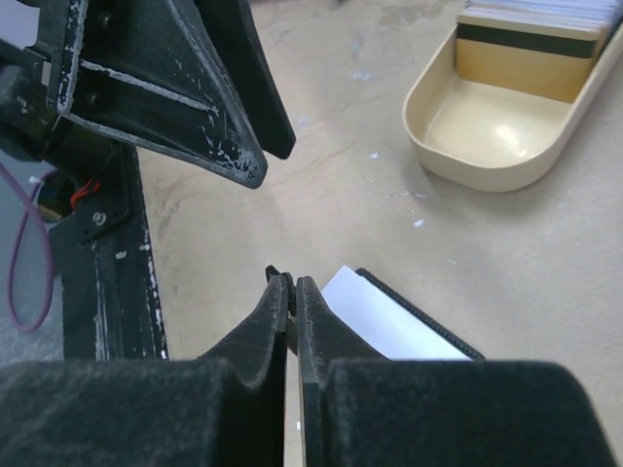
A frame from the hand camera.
Question: i need the depth for the spot at pixel (x=496, y=130)
Answer: 30.7 centimeters.

Question: What distance is the spot at pixel (x=321, y=201) from the camera at?
Answer: 34.7 centimeters.

Question: What's the camera's distance to the spot at pixel (x=438, y=266)?
Answer: 29.1 centimeters.

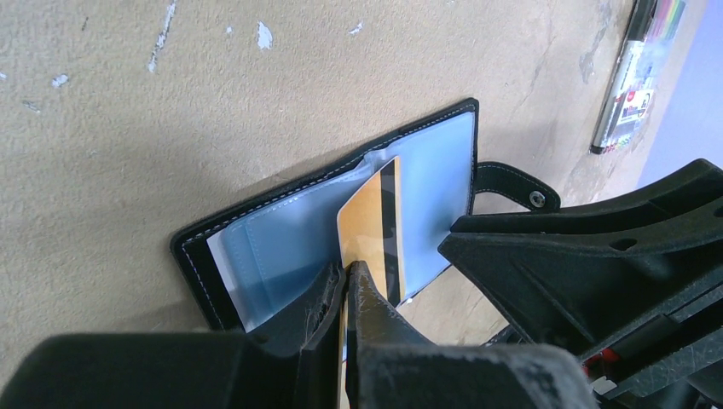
Question: i need the depth for the spot at pixel (x=158, y=185)
Answer: 10.5 centimeters.

Question: What distance is the spot at pixel (x=344, y=97) from the camera at?
Answer: 13.9 centimeters.

Question: What's the camera's distance to the spot at pixel (x=369, y=233)?
Answer: 16.1 centimeters.

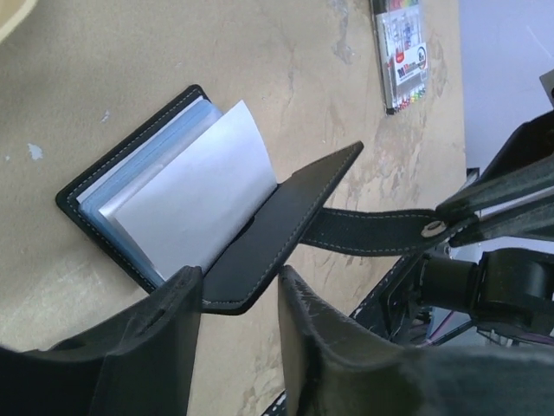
Question: i need the depth for the spot at pixel (x=125, y=399)
Answer: 5.9 centimeters.

Question: What distance is the spot at pixel (x=34, y=194) from the camera at?
Answer: 15.6 centimeters.

Question: What's the camera's distance to the spot at pixel (x=151, y=303)?
Answer: 9.8 centimeters.

